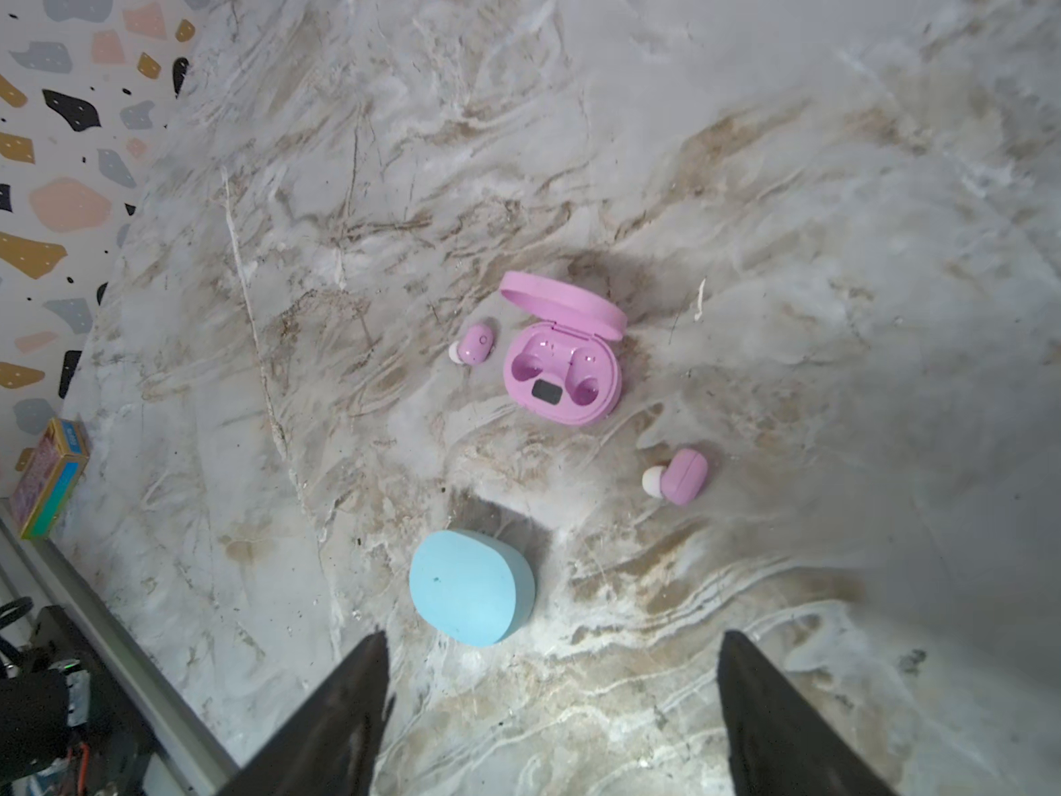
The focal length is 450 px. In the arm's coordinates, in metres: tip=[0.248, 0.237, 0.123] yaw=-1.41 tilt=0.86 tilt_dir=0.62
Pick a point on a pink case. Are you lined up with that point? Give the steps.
Pink case: at (561, 374)
Spot straight below the gripper: (667, 597)
Gap right in the picture ≈ -0.037 m
Gap up in the picture ≈ 0.090 m
Picture right, in the arm's axes = (cos(yaw), sin(yaw)) = (cos(-1.41), sin(-1.41)) = (0.160, -0.987)
Picture up, in the arm's axes = (-sin(yaw), cos(yaw)) = (0.987, 0.160)
Move = gap right * picture right + gap up * picture up = -0.037 * (0.160, -0.987) + 0.090 * (0.987, 0.160) = (0.083, 0.051) m
Target = tip + move = (0.248, 0.237) + (0.083, 0.051) = (0.331, 0.288) m
Distance to move = sqrt(0.083^2 + 0.051^2) = 0.097 m
Lined up (within 0.02 m)? 0.097 >= 0.02, so no
